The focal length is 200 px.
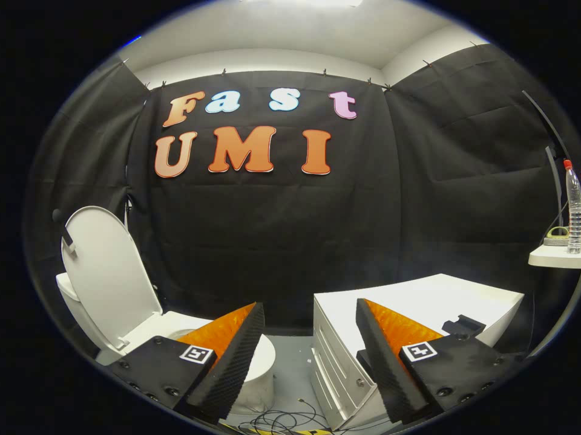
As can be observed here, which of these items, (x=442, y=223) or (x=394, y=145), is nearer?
(x=442, y=223)

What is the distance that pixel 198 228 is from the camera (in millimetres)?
1113

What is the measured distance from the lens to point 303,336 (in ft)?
3.804

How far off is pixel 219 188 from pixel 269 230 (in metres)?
0.407

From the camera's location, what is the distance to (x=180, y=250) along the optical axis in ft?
3.706

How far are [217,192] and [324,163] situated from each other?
0.648 meters

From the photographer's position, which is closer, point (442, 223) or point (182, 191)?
point (442, 223)

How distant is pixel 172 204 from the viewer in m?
1.111

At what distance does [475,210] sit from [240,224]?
4.173ft

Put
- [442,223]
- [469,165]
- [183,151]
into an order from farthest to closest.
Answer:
[183,151]
[442,223]
[469,165]

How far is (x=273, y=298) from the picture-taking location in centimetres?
114.0

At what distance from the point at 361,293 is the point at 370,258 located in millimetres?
696

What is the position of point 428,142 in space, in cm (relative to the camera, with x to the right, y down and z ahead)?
(81.0, -54.1, 90.4)

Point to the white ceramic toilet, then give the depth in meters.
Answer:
[267, 362], 0.397 meters

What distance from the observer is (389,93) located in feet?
3.702

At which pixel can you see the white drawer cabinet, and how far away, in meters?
[336, 356], 0.295 meters

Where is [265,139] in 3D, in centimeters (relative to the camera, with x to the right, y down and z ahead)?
(-15.5, -53.4, 109.5)

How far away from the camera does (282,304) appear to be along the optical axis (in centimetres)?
114.2

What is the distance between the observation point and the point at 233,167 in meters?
1.092
